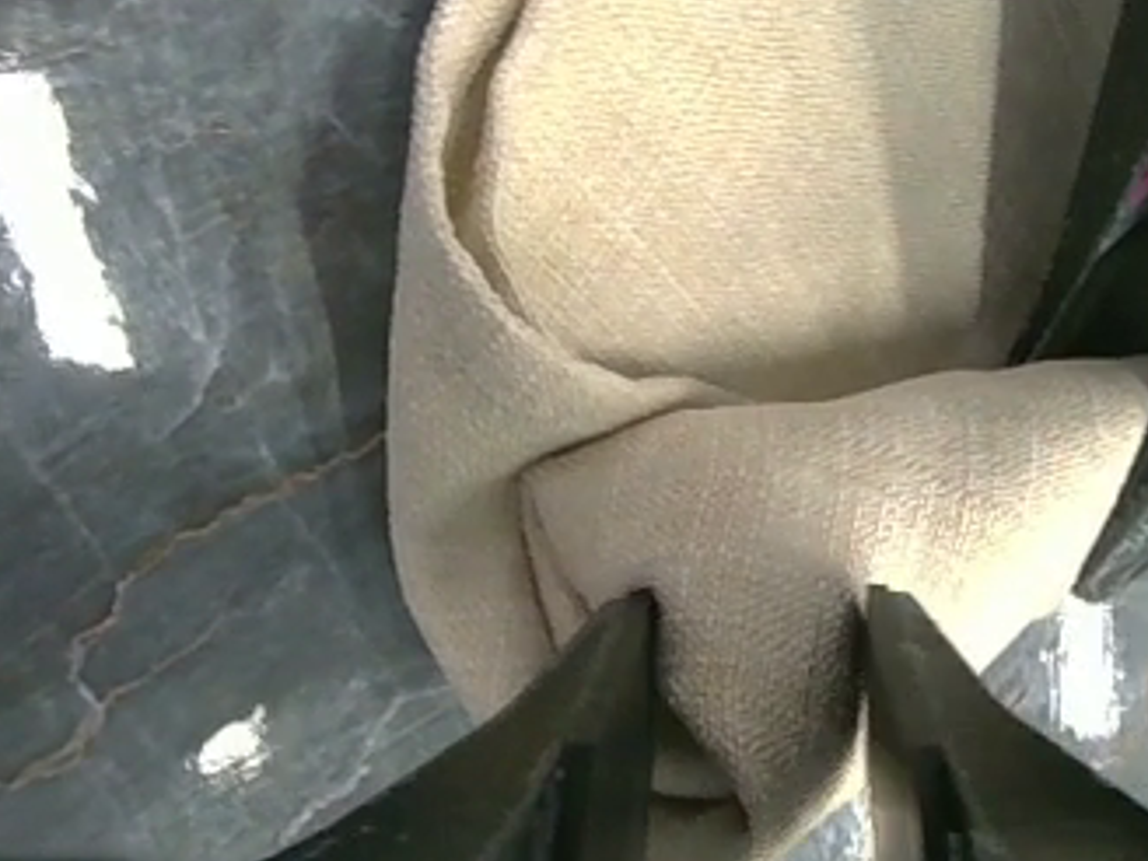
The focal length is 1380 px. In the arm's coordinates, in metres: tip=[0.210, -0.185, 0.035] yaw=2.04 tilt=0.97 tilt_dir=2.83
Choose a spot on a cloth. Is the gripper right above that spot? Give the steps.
Cloth: at (764, 57)
Where the gripper would land: (757, 628)
Gap right in the picture ≈ 0.030 m
Gap up in the picture ≈ 0.061 m
Picture right, in the arm's axes = (cos(yaw), sin(yaw)) = (cos(2.04), sin(2.04)) = (-0.452, 0.892)
Picture up, in the arm's axes = (-sin(yaw), cos(yaw)) = (-0.892, -0.452)
Move = gap right * picture right + gap up * picture up = 0.030 * (-0.452, 0.892) + 0.061 * (-0.892, -0.452) = (-0.068, -0.001) m
Target = tip + move = (0.210, -0.185) + (-0.068, -0.001) = (0.142, -0.186) m
Distance to move = sqrt((-0.068)^2 + (-0.001)^2) = 0.068 m
Lined up (within 0.02 m)? 0.068 >= 0.02, so no
